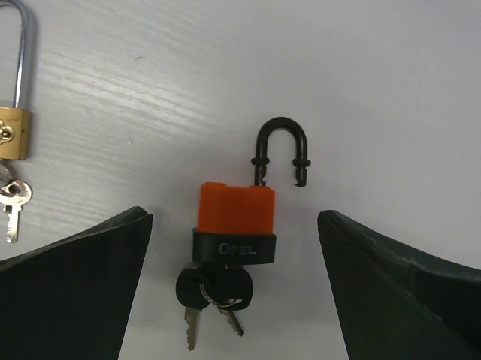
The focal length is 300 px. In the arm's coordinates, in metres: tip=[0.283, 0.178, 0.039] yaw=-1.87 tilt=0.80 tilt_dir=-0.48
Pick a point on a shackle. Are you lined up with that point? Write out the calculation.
Shackle: pixel (288, 124)
Spot straight below the gripper: (231, 211)
Gap right in the image: about 0.037 m
Gap up in the image: about 0.048 m
Image right, in the arm's axes = (cos(yaw), sin(yaw)) = (cos(-1.87), sin(-1.87)) = (-0.295, -0.956)
Image up, in the arm's axes = (-sin(yaw), cos(yaw)) = (0.956, -0.295)
Move = gap right * image right + gap up * image up = 0.037 * (-0.295, -0.956) + 0.048 * (0.956, -0.295) = (0.035, -0.050) m
New position = tip + move = (0.283, 0.178) + (0.035, -0.050) = (0.318, 0.128) m
Distance to move = sqrt(0.035^2 + (-0.050)^2) = 0.061 m
Lined up (within 0.02 m)? 0.061 >= 0.02, so no
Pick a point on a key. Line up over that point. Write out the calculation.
Key: pixel (17, 191)
Spot straight below the gripper: (231, 211)
Gap right in the image: about -0.111 m
Gap up in the image: about 0.009 m
Image right, in the arm's axes = (cos(yaw), sin(yaw)) = (cos(-1.87), sin(-1.87)) = (-0.295, -0.956)
Image up, in the arm's axes = (-sin(yaw), cos(yaw)) = (0.956, -0.295)
Move = gap right * image right + gap up * image up = -0.111 * (-0.295, -0.956) + 0.009 * (0.956, -0.295) = (0.041, 0.103) m
New position = tip + move = (0.283, 0.178) + (0.041, 0.103) = (0.324, 0.281) m
Distance to move = sqrt(0.041^2 + 0.103^2) = 0.111 m
Lined up before moving (within 0.02 m)? 0.111 >= 0.02, so no
